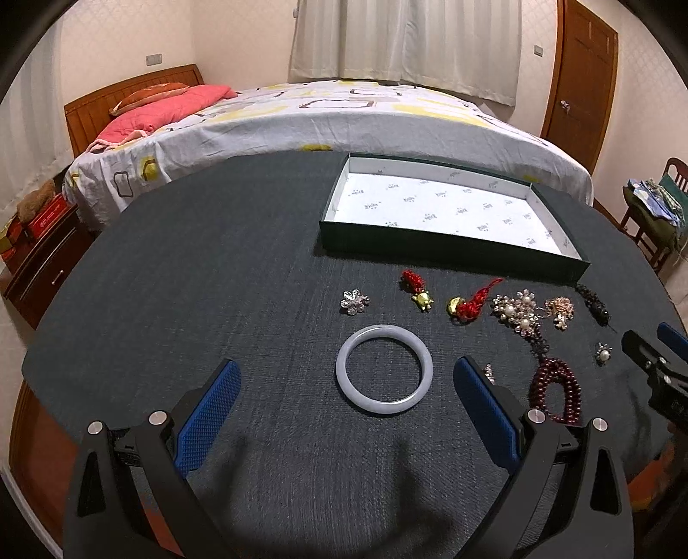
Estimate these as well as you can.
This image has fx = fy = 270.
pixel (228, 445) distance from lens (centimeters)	13.8
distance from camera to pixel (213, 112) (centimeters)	78.6
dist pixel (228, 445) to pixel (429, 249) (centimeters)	23.9
